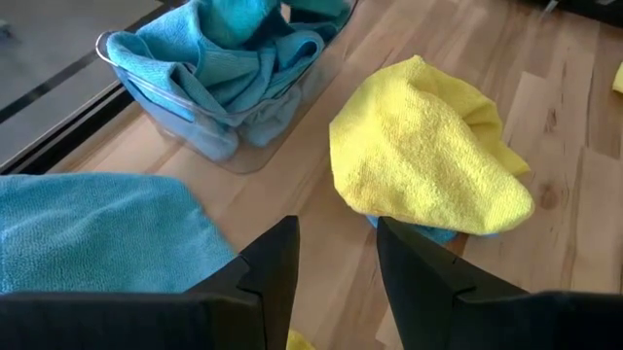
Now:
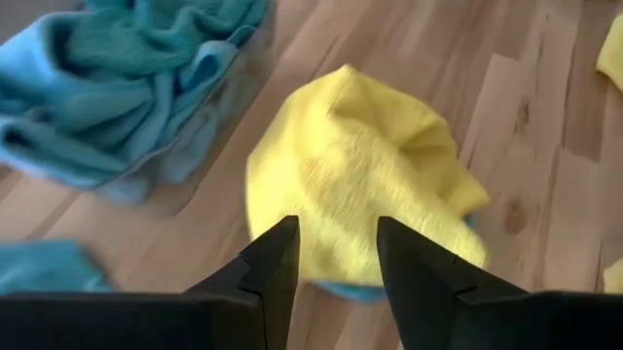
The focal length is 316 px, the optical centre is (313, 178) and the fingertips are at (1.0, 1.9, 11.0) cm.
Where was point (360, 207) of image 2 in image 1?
[430, 156]
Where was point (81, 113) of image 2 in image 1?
[211, 69]
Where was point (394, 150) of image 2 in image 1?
[457, 115]
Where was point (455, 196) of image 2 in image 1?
[504, 159]
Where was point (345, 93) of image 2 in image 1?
[418, 73]
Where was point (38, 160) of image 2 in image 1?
[183, 97]
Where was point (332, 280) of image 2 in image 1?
[402, 217]
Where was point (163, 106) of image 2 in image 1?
[264, 78]
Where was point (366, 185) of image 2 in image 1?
[435, 139]
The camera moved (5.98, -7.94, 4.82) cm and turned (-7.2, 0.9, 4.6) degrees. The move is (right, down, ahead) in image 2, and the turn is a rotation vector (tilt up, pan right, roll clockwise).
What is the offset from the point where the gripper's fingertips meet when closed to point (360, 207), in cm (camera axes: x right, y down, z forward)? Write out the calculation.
Same point in image 1: (430, 156)
Lens distortion: small
Corrected for the turn = (430, 156) rotated by (7.2, -0.9, -4.6) degrees = (423, 106)
Parallax in y = 106 − 207 = -101 px
Pixels from centre = 106 − 178 = -72 px
Depth = (focal length × move down − pixels from centre × move ahead) ÷ parallax = (316 × (-7.94) − (-72) × 4.82) ÷ (-101) = (-2509.04 − (-347.04)) ÷ (-101) = -2162 ÷ (-101) = 21.4 cm
Right of the camera = (x − centre x) × depth ÷ focal length = (360 − 313) × 21.4 ÷ 316 = 3.2 cm
Down from the camera = (y − centre y) × depth ÷ focal length = (207 − 178) × 21.4 ÷ 316 = 2.0 cm
Offset = (right, down, depth) − fingertips = (3.2, 2.0, 21.4) − (1.0, 1.9, 11.0) = (2.2, 0.1, 10.4) cm
Would closing now pinch that exact spot? no
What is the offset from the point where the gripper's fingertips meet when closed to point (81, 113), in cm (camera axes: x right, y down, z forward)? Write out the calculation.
Same point in image 1: (211, 69)
Lens distortion: small
Corrected for the turn = (211, 69) rotated by (7.2, -0.9, -4.6) degrees = (189, 31)
Parallax in x = 189 − 81 = 108 px
Pixels from centre = 189 − 313 = -124 px
Depth = (focal length × move right − pixels from centre × move ahead) ÷ parallax = (316 × 5.98 − (-124) × 4.82) ÷ 108 = (1889.68 − (-597.68)) ÷ 108 = 2487.36 ÷ 108 = 23.0 cm
Right of the camera ≈ -17.1 cm
Down from the camera ≈ -4.8 cm
Offset = (right, down, depth) − fingertips = (-17.1, -4.8, 23.0) − (1.0, 1.9, 11.0) = (-18.1, -6.7, 12.0) cm
Would closing now pinch that exact spot? no
